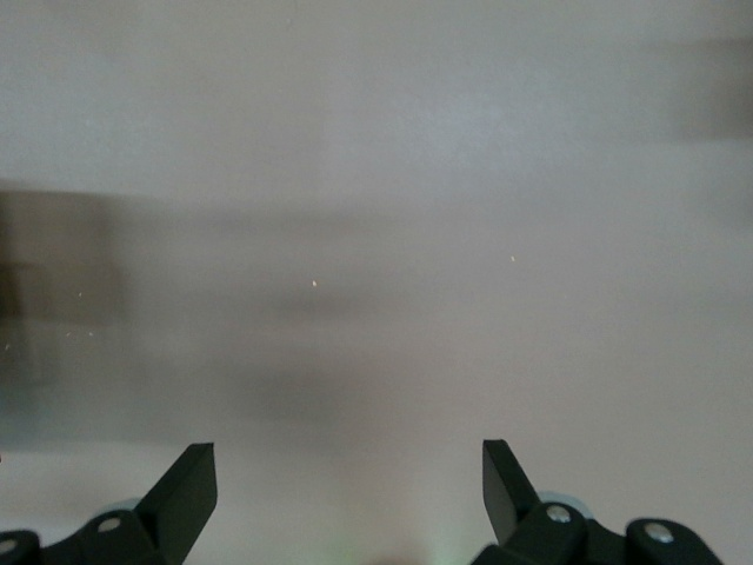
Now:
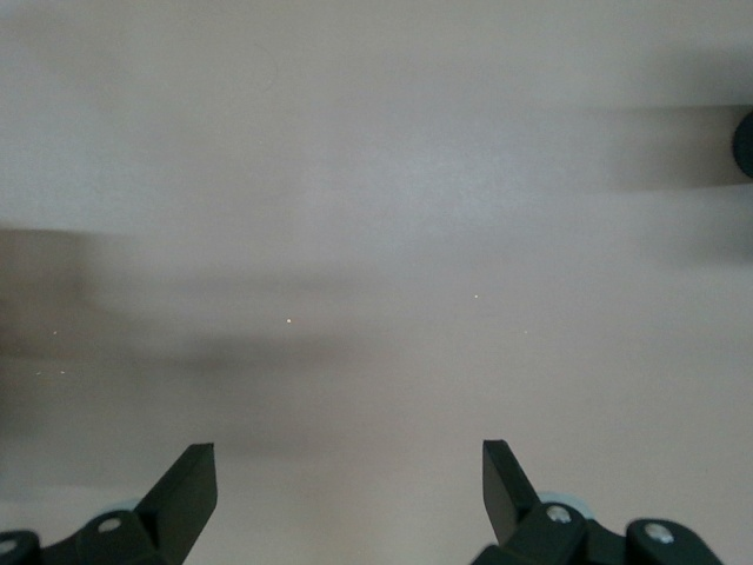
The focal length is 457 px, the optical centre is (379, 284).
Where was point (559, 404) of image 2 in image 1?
[597, 371]
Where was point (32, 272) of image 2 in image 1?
[52, 234]
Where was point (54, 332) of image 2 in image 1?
[79, 294]
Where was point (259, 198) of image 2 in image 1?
[280, 153]
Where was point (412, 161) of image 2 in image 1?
[446, 110]
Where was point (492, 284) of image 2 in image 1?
[531, 245]
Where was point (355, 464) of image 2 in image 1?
[384, 427]
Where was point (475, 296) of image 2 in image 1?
[512, 258]
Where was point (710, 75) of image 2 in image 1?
out of view
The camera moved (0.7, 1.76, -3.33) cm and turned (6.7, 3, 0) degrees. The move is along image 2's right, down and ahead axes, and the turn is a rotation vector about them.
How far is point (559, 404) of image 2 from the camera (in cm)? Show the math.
In image 1: (597, 371)
Lens distortion: small
Corrected for the turn = (597, 371) rotated by (-6.7, -3, 0) degrees = (574, 425)
Shift in y = 425 - 404 = 21 px
Pixels from centre = 425 - 284 = 141 px
Depth = (focal length * move down - pixels from centre * move ahead) / shift = (457 * 1.76 - 141 * (-3.33)) / 21 = (804.32 - (-469.53)) / 21 = 1273.85 / 21 = 60.7 cm
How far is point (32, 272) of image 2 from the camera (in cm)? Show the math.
In image 1: (52, 234)
Lens distortion: small
Corrected for the turn = (52, 234) rotated by (-6.7, -3, 0) degrees = (17, 287)
Shift in x = 17 - 32 = -15 px
Pixels from centre = 17 - 379 = -362 px
Depth = (focal length * move right - pixels from centre * move ahead) / shift = (457 * 0.7 - (-362) * (-3.33)) / (-15) = (319.9 - 1205.46) / (-15) = -885.56 / (-15) = 59.0 cm
